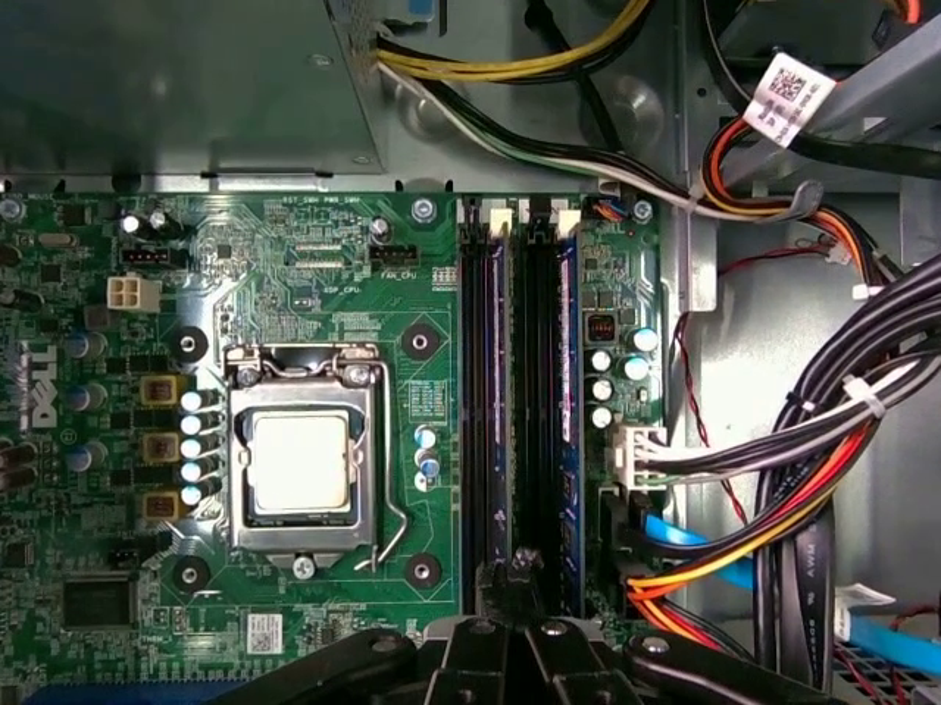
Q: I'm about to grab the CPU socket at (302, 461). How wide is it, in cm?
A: About 5.0 cm.
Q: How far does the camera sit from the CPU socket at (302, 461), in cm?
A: About 18.4 cm.
